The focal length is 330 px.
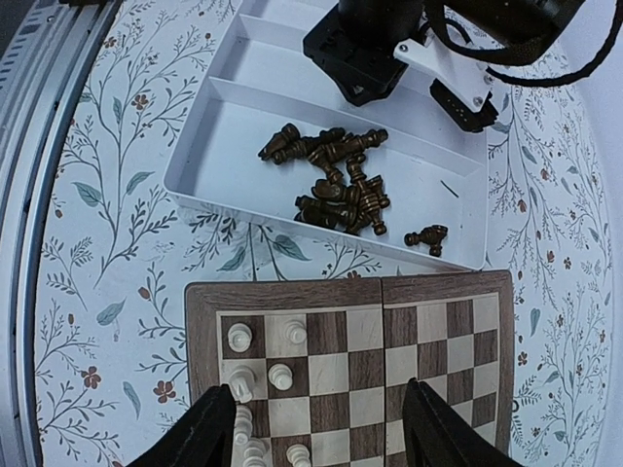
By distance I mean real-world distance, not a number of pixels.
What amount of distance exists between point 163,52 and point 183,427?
1.051ft

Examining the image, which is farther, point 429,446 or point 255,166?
point 255,166

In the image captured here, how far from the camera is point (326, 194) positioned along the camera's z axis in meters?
0.262

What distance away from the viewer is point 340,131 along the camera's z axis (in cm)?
27.5

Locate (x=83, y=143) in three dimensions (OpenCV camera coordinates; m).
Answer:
(-0.201, -0.077, 0.236)

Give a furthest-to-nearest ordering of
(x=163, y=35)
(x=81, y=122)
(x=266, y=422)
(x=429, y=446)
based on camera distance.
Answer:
(x=163, y=35) > (x=81, y=122) > (x=266, y=422) > (x=429, y=446)

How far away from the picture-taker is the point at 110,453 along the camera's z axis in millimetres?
194

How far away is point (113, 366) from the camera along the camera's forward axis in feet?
0.694

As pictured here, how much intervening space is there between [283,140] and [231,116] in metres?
0.055

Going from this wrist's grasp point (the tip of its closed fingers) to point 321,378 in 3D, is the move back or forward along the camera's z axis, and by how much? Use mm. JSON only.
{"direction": "forward", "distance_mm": 129}

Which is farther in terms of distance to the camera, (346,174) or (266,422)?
(346,174)

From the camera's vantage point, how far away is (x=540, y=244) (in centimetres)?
32.6

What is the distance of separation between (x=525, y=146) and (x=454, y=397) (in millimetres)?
308

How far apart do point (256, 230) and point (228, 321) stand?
76mm

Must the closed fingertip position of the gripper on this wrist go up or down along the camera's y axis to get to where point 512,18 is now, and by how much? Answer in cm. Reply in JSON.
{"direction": "up", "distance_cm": 14.8}

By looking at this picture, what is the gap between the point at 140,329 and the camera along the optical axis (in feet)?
0.732

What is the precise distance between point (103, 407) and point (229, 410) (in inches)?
7.56

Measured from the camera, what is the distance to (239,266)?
0.250 metres

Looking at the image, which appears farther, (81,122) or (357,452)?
(81,122)

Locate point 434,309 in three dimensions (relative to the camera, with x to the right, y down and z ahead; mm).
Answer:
(98, 64, 252)

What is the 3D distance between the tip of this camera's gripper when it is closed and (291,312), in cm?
13.5

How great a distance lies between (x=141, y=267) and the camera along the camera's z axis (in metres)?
0.232

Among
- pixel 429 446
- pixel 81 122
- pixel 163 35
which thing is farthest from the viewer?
pixel 163 35

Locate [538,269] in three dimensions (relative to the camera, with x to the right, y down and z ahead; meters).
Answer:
(0.259, 0.045, 0.319)

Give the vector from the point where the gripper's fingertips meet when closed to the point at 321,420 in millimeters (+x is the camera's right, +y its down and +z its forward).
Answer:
(5, 86, 122)

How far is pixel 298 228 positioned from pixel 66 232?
0.631ft

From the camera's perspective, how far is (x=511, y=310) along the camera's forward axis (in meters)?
0.271
